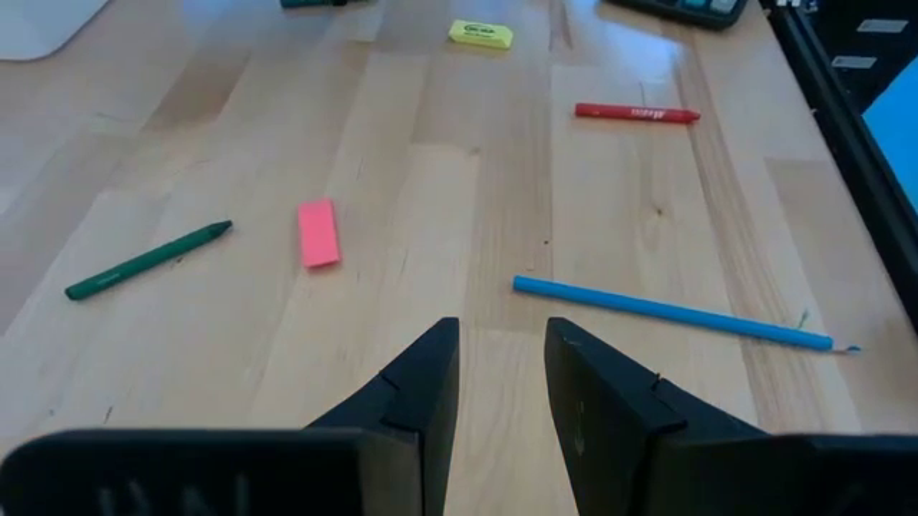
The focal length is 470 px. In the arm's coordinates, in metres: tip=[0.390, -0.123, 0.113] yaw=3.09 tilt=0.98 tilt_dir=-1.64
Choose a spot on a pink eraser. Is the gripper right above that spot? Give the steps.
Pink eraser: pixel (317, 212)
Spot straight below the gripper: (480, 463)
Gap right in the picture ≈ -0.094 m
Gap up in the picture ≈ 0.137 m
Picture right, in the arm's axes = (cos(yaw), sin(yaw)) = (cos(3.09), sin(3.09)) = (-0.999, 0.052)
Picture up, in the arm's axes = (-sin(yaw), cos(yaw)) = (-0.052, -0.999)
Move = gap right * picture right + gap up * picture up = -0.094 * (-0.999, 0.052) + 0.137 * (-0.052, -0.999) = (0.087, -0.142) m
New position = tip + move = (0.390, -0.123) + (0.087, -0.142) = (0.477, -0.265) m
Length of the move = sqrt(0.087^2 + (-0.142)^2) = 0.167 m
Lined up (within 0.02 m)? 0.167 >= 0.02, so no
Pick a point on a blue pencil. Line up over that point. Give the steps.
Blue pencil: pixel (540, 287)
Spot straight below the gripper: (480, 463)
Gap right in the picture ≈ 0.033 m
Gap up in the picture ≈ 0.086 m
Picture right, in the arm's axes = (cos(yaw), sin(yaw)) = (cos(3.09), sin(3.09)) = (-0.999, 0.052)
Picture up, in the arm's axes = (-sin(yaw), cos(yaw)) = (-0.052, -0.999)
Move = gap right * picture right + gap up * picture up = 0.033 * (-0.999, 0.052) + 0.086 * (-0.052, -0.999) = (-0.037, -0.084) m
New position = tip + move = (0.390, -0.123) + (-0.037, -0.084) = (0.353, -0.207) m
Length of the move = sqrt((-0.037)^2 + (-0.084)^2) = 0.092 m
Lined up before the move (within 0.02 m)? 0.092 >= 0.02, so no
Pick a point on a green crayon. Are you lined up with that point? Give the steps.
Green crayon: pixel (211, 231)
Spot straight below the gripper: (480, 463)
Gap right in the picture ≈ -0.154 m
Gap up in the picture ≈ 0.123 m
Picture right, in the arm's axes = (cos(yaw), sin(yaw)) = (cos(3.09), sin(3.09)) = (-0.999, 0.052)
Picture up, in the arm's axes = (-sin(yaw), cos(yaw)) = (-0.052, -0.999)
Move = gap right * picture right + gap up * picture up = -0.154 * (-0.999, 0.052) + 0.123 * (-0.052, -0.999) = (0.147, -0.131) m
New position = tip + move = (0.390, -0.123) + (0.147, -0.131) = (0.537, -0.254) m
Length of the move = sqrt(0.147^2 + (-0.131)^2) = 0.197 m
Lined up (within 0.02 m)? 0.197 >= 0.02, so no
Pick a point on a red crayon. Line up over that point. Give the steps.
Red crayon: pixel (588, 109)
Spot straight below the gripper: (480, 463)
Gap right in the picture ≈ 0.080 m
Gap up in the picture ≈ 0.230 m
Picture right, in the arm's axes = (cos(yaw), sin(yaw)) = (cos(3.09), sin(3.09)) = (-0.999, 0.052)
Picture up, in the arm's axes = (-sin(yaw), cos(yaw)) = (-0.052, -0.999)
Move = gap right * picture right + gap up * picture up = 0.080 * (-0.999, 0.052) + 0.230 * (-0.052, -0.999) = (-0.092, -0.226) m
New position = tip + move = (0.390, -0.123) + (-0.092, -0.226) = (0.298, -0.349) m
Length of the move = sqrt((-0.092)^2 + (-0.226)^2) = 0.244 m
Lined up before the move (within 0.02 m)? 0.244 >= 0.02, so no
